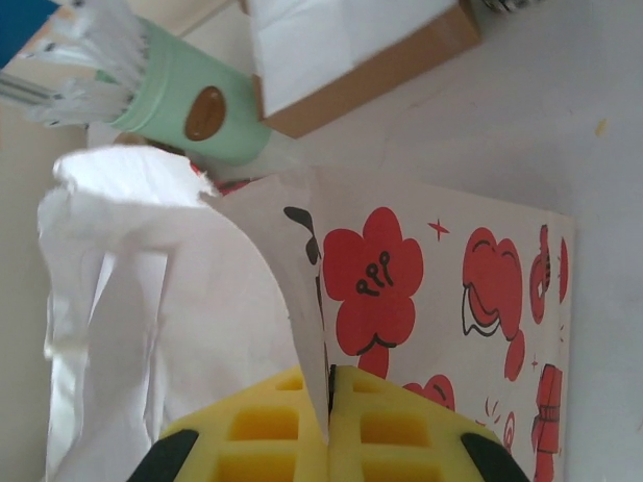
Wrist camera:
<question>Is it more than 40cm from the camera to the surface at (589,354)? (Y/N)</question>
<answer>N</answer>
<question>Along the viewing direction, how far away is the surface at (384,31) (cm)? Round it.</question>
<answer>33cm</answer>
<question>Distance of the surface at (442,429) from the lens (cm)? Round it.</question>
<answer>6cm</answer>
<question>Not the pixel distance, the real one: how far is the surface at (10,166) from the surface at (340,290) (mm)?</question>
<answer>871mm</answer>
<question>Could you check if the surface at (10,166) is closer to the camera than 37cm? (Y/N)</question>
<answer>N</answer>
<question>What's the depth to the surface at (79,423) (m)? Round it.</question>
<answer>0.15m</answer>
